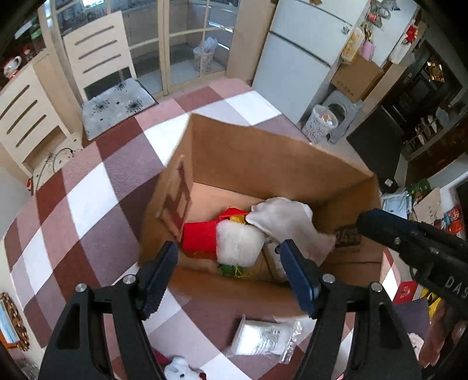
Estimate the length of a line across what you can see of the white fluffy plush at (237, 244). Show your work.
Actual span ≈ 6.0 cm
Endpoints: (234, 265), (242, 224)
Span in pixels = sqrt((242 - 234)^2 + (265 - 224)^2) = 42 px
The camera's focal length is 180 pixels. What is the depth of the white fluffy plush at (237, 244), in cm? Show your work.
Distance = focal length * actual span / span in pixels = 180 * 6.0 / 42 = 25.7 cm
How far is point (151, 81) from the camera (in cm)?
120.1
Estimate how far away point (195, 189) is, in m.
0.30
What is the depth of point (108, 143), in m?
0.31
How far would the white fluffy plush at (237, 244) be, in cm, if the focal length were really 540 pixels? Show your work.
Distance = focal length * actual span / span in pixels = 540 * 6.0 / 42 = 77.1 cm
